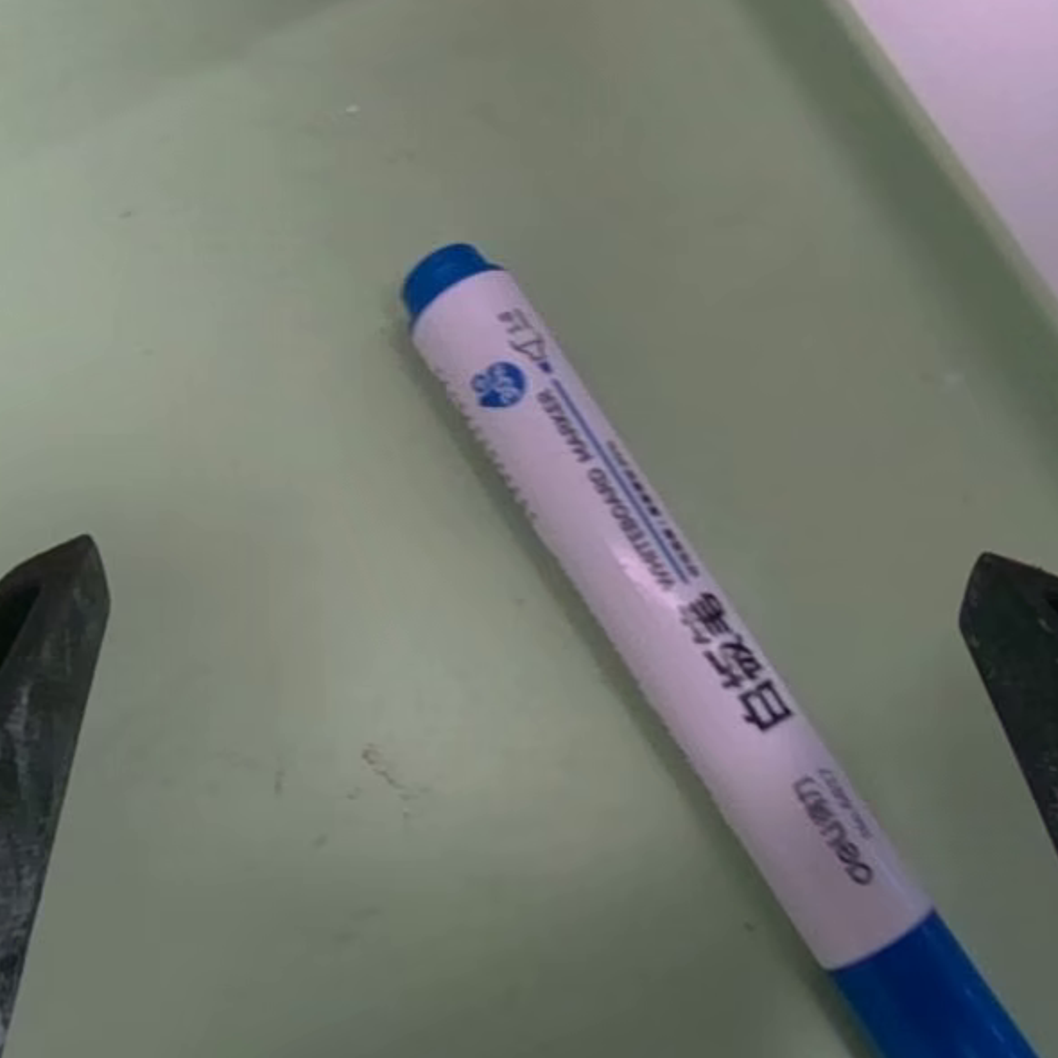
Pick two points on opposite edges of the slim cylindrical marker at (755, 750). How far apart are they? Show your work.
Real size ~ 1.5 cm
Endpoints: (705, 785), (804, 717)
Apparent size = sqrt((804 - 705)**2 + (785 - 717)**2) = 120 px
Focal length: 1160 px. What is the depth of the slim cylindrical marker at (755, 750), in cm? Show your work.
Depth = focal length * real size / apparent size = 1160 * 1.5 / 120 = 14.5 cm
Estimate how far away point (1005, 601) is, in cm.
11.4
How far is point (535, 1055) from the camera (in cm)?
15.2
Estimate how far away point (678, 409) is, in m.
0.17
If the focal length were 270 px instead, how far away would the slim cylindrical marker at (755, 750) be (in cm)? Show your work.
Depth = focal length * real size / apparent size = 270 * 1.5 / 120 = 3.4 cm
